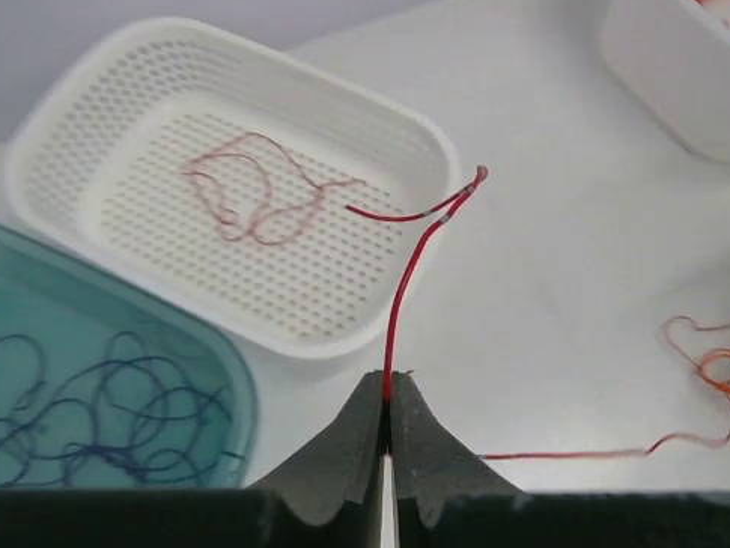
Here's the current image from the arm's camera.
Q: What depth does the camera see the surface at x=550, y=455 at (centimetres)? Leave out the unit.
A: 47.6
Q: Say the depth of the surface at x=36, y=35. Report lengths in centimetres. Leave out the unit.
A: 54.4
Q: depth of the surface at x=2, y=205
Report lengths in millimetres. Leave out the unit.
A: 589
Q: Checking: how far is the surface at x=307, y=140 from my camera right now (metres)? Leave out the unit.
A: 0.596
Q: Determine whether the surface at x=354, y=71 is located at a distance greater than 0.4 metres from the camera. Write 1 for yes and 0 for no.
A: 1
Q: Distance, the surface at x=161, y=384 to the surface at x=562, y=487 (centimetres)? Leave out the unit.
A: 34.8
